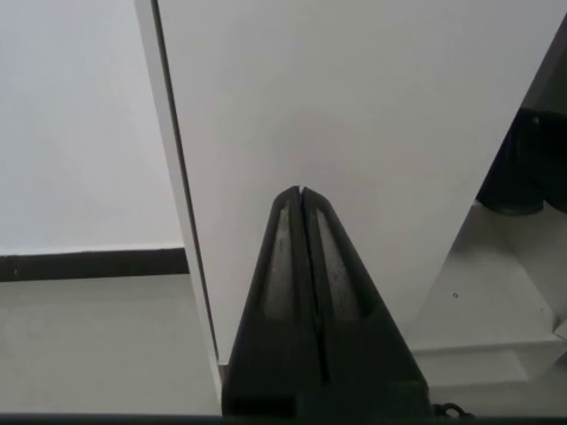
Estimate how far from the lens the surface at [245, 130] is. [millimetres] 255
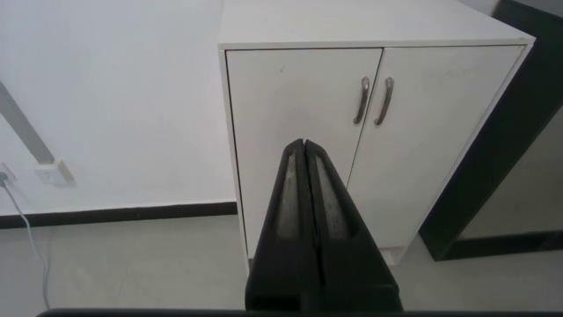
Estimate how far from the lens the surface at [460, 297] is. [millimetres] 955
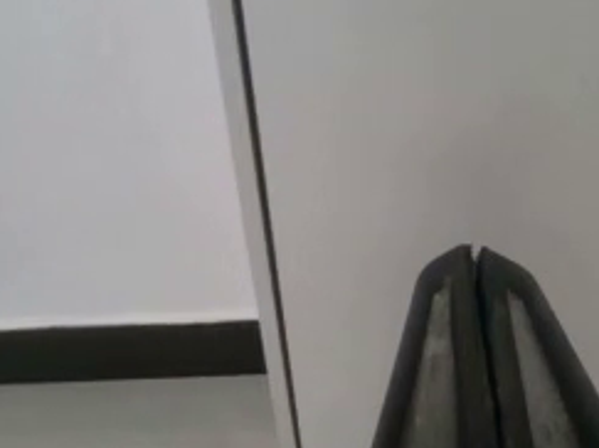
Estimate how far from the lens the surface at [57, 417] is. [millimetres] 817
